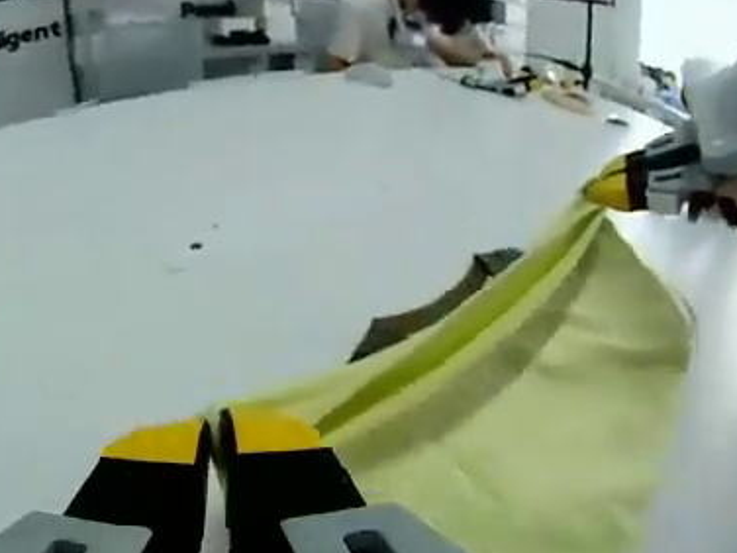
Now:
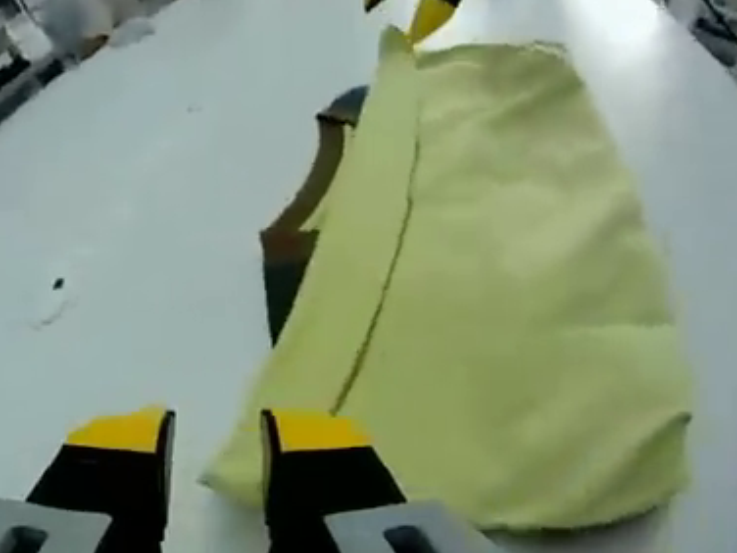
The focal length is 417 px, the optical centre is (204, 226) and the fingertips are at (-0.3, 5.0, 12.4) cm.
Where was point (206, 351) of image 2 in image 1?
[274, 377]
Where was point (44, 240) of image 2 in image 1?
[206, 202]
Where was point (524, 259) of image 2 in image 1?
[545, 477]
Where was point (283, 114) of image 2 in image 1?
[450, 234]
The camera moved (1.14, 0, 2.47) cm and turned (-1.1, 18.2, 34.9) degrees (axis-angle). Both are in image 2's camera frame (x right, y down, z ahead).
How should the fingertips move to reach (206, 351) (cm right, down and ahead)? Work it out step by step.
Same point in image 1: (274, 377)
Lens distortion: small
Without the rotation = (274, 377) rotated by (1.1, -18.2, -34.9) degrees = (217, 337)
Shift in y = 337 - 351 = -14 px
Pixels from centre = 337 - 226 = 111 px
Depth = (focal length * move down - pixels from centre * move ahead) / shift = (417 * 0 - 111 * 2.47) / (-14) = (0 - 274.17) / (-14) = -274.17 / (-14) = 19.6 cm
Right of the camera ~ 0.1 cm
Down from the camera ~ 6.1 cm
Offset = (right, down, depth) - fingertips = (0.1, 6.1, 19.6) - (-0.3, 5.0, 12.4) = (0.4, 1.1, 7.2) cm
Between the fingers? no
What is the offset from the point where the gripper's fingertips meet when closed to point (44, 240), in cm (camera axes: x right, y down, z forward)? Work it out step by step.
Same point in image 1: (206, 202)
Lens distortion: too large to triangulate
Estimated depth ~ 34.3 cm
Right of the camera ~ -13.9 cm
Down from the camera ~ 1.2 cm
Offset = (right, down, depth) - fingertips = (-13.9, 1.2, 34.3) - (-0.3, 5.0, 12.4) = (-13.6, -3.8, 21.9) cm
Between the fingers? no
